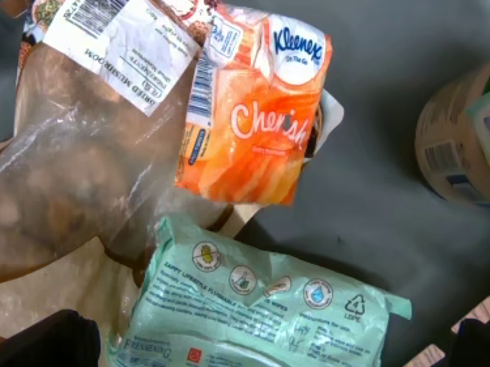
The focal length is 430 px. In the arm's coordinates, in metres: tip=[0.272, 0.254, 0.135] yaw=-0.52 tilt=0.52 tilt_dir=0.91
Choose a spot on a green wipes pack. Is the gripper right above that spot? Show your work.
Green wipes pack: at (252, 340)
Spot straight below the gripper: (252, 276)
Offset right in the image: about 0.000 m
Offset up in the image: about -0.026 m
Image right, in the arm's axes = (cos(yaw), sin(yaw)) = (cos(-0.52), sin(-0.52)) = (0.868, -0.497)
Image up, in the arm's axes = (-sin(yaw), cos(yaw)) = (0.497, 0.868)
Move = offset right * image right + offset up * image up = 0.000 * (0.868, -0.497) + (-0.026) * (0.497, 0.868) = (-0.013, -0.023) m
Target = tip + move = (0.272, 0.254) + (-0.013, -0.023) = (0.259, 0.231) m
Distance to move = sqrt((-0.013)^2 + (-0.023)^2) = 0.026 m
Lined up (within 0.02 m)? 0.026 >= 0.02, so no
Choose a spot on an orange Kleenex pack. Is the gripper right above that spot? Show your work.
Orange Kleenex pack: at (264, 60)
Spot straight below the gripper: (252, 276)
Offset right in the image: about 0.003 m
Offset up in the image: about 0.083 m
Image right, in the arm's axes = (cos(yaw), sin(yaw)) = (cos(-0.52), sin(-0.52)) = (0.868, -0.497)
Image up, in the arm's axes = (-sin(yaw), cos(yaw)) = (0.497, 0.868)
Move = offset right * image right + offset up * image up = 0.003 * (0.868, -0.497) + 0.083 * (0.497, 0.868) = (0.044, 0.071) m
Target = tip + move = (0.272, 0.254) + (0.044, 0.071) = (0.316, 0.325) m
Distance to move = sqrt(0.044^2 + 0.071^2) = 0.084 m
Lined up (within 0.02 m)? 0.084 >= 0.02, so no
